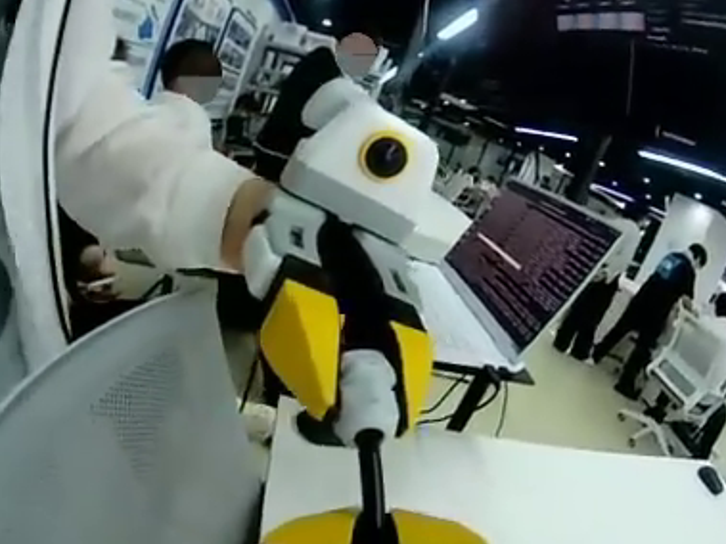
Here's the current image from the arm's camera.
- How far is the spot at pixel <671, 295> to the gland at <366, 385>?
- 141.4 in
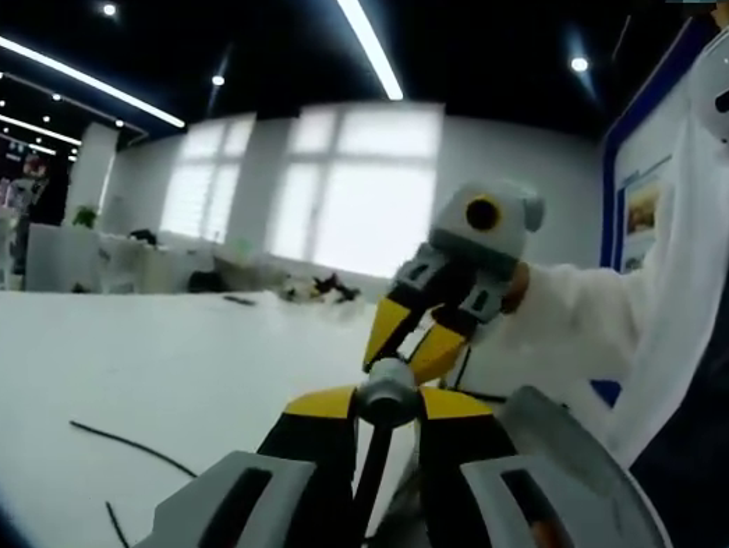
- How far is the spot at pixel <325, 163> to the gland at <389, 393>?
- 118.7 in
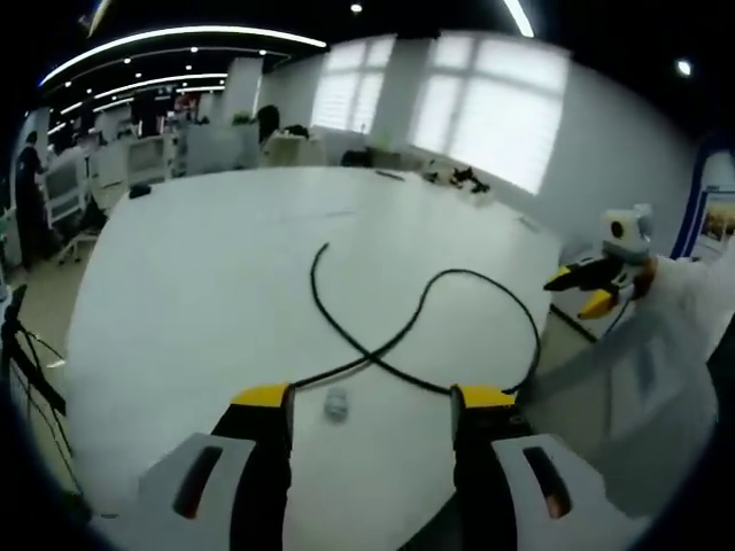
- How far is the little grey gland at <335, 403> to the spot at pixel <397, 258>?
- 13.8 in
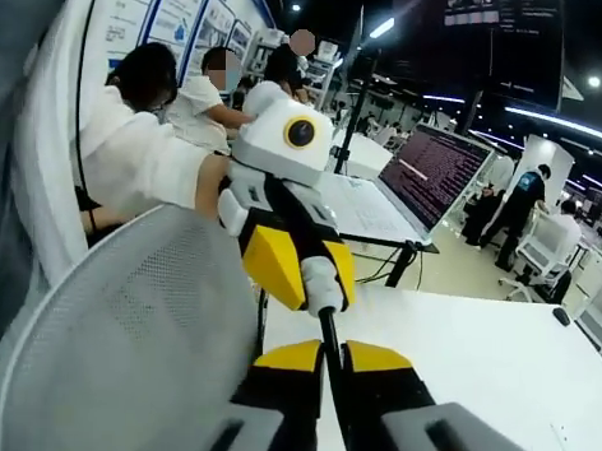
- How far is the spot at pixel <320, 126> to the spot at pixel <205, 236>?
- 7.5 in
